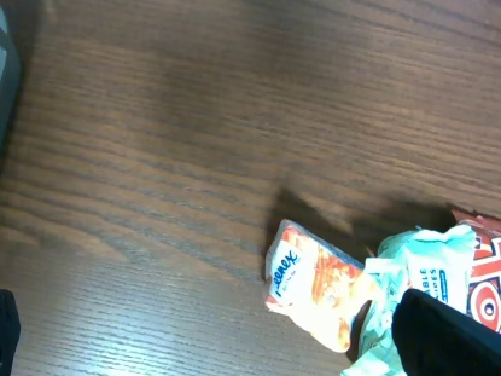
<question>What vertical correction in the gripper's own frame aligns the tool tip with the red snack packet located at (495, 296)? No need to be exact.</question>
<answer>10 centimeters down.</answer>
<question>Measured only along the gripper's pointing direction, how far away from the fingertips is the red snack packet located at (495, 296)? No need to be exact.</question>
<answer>Approx. 11 centimeters.</answer>
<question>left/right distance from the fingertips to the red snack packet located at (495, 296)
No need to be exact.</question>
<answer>18 centimeters right.</answer>
